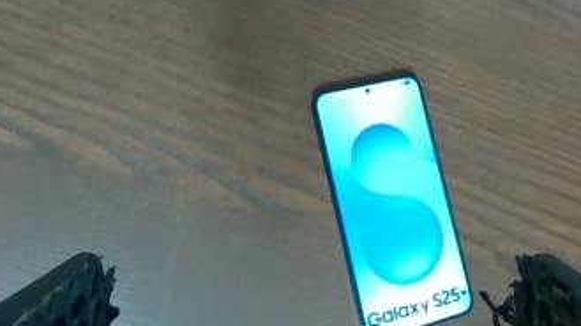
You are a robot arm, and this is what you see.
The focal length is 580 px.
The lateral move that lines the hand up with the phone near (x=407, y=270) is 6.1 centimeters right.
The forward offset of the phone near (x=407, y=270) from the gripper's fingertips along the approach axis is 20.0 centimeters.
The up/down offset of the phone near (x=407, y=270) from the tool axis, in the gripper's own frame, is 18.9 centimeters down.
